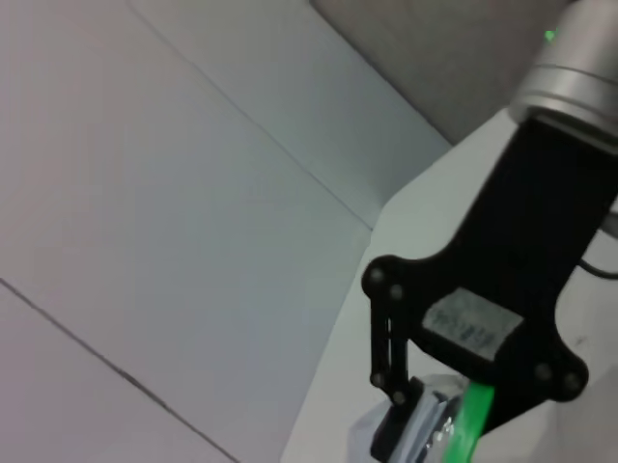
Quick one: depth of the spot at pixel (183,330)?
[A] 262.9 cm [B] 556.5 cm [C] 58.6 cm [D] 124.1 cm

[C]

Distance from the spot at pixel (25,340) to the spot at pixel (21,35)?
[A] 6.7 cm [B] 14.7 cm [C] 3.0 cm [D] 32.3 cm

[D]

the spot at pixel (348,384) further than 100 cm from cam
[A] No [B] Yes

[A]

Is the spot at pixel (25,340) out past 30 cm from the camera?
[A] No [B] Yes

[B]

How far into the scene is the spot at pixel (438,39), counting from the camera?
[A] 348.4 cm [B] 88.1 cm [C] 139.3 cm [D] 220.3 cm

[B]

